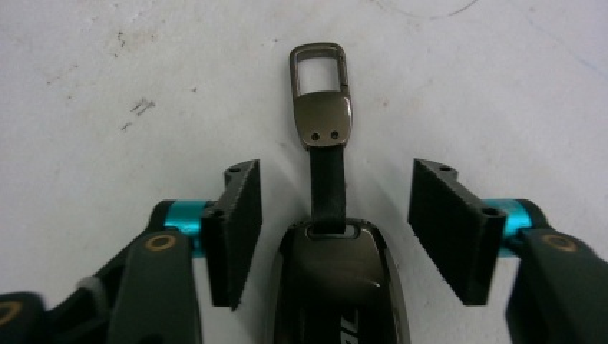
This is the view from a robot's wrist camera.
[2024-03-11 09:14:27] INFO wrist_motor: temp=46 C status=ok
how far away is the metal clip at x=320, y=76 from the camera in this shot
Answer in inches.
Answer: 4.7 in
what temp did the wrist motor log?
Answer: 46 C
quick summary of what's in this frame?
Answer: Two black gripper jaws with teal parts are open around a dark, glossy key-fob-like object with a strap and metal clip, on a scuffed pale surface.
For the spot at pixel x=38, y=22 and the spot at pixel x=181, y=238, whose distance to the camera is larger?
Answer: The spot at pixel x=38, y=22
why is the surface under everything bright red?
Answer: It isn't red, it's a whitish grey with a few dark scuffs.
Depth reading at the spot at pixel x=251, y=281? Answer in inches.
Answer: 4.1 in
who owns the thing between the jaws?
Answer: Can't tell from the photo.
